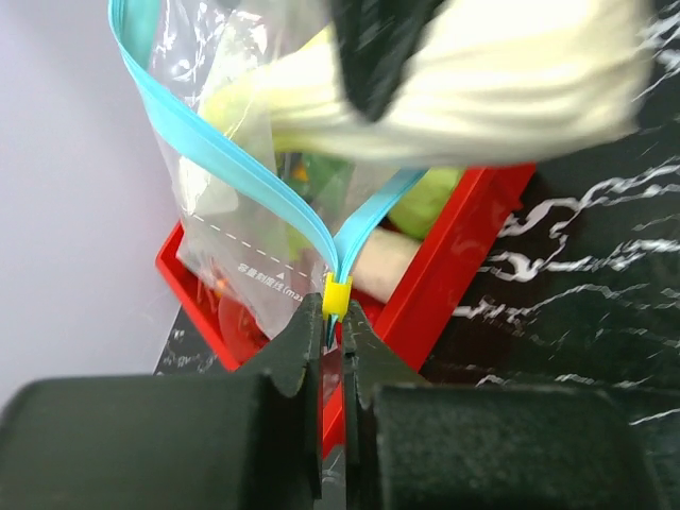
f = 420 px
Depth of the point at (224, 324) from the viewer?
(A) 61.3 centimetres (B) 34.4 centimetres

B

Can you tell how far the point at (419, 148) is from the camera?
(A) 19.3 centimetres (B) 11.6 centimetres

B

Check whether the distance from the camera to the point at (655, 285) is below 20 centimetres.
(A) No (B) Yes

A

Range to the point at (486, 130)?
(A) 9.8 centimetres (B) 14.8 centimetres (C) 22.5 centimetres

A

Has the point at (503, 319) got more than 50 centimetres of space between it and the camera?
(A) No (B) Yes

A

